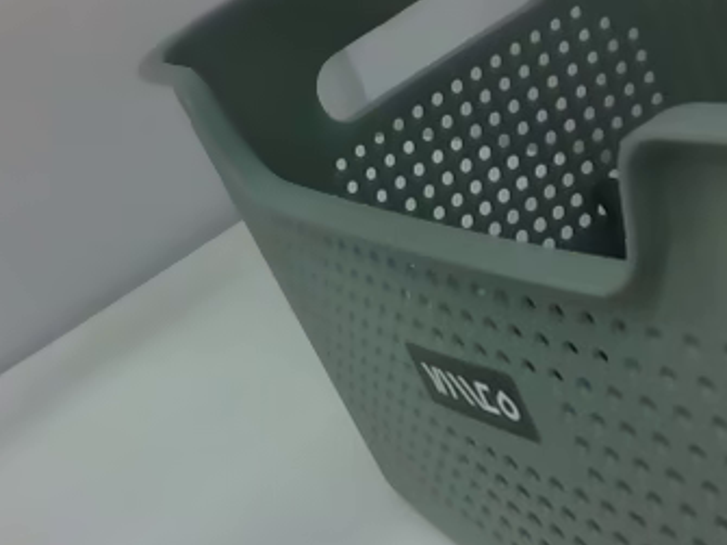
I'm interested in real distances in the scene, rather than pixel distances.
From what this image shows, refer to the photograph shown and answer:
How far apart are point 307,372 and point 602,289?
40.0 centimetres

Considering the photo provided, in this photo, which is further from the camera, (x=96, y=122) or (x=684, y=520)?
(x=96, y=122)

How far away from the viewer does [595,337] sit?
28.4 cm

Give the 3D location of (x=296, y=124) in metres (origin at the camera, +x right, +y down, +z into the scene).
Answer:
(-0.026, -0.057, 0.508)

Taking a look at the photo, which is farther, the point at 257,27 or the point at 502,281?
the point at 257,27

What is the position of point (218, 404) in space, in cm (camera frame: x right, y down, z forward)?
(-7.4, 6.7, 66.1)

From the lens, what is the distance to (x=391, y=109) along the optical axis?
0.53 meters

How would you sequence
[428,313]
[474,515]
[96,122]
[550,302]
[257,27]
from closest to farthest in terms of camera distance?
[550,302], [428,313], [474,515], [257,27], [96,122]

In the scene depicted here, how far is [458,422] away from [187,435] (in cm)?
29.2

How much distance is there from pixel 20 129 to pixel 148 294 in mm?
132

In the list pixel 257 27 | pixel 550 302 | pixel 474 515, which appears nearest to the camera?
pixel 550 302

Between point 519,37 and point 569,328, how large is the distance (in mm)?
280

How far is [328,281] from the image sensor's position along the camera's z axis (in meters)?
0.41

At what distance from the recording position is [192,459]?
624mm

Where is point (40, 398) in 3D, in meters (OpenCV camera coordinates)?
(-0.190, 0.074, 0.768)

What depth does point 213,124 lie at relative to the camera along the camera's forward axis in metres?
0.41

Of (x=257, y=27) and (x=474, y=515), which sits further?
(x=257, y=27)

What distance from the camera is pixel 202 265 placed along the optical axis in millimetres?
844

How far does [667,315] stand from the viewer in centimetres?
25.6

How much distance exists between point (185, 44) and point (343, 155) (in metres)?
0.08

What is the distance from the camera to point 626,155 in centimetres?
22.5

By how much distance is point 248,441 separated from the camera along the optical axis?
61.4 cm
